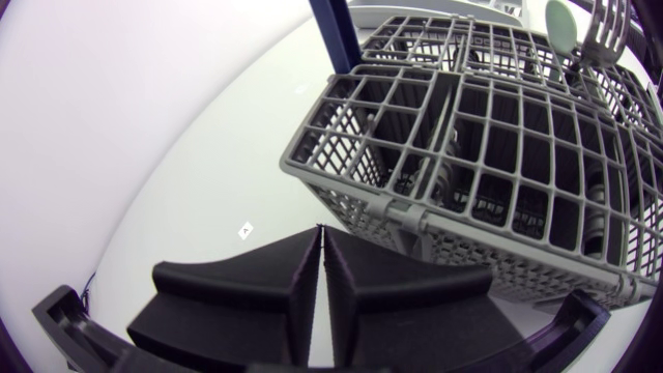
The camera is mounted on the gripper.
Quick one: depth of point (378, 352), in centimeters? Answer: 2.8 centimeters
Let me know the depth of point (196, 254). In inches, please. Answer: 10.1 inches
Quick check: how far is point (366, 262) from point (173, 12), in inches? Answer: 23.4 inches
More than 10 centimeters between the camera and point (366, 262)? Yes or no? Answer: No
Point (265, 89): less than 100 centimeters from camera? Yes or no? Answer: Yes
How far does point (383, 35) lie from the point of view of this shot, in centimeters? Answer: 13.3 centimeters
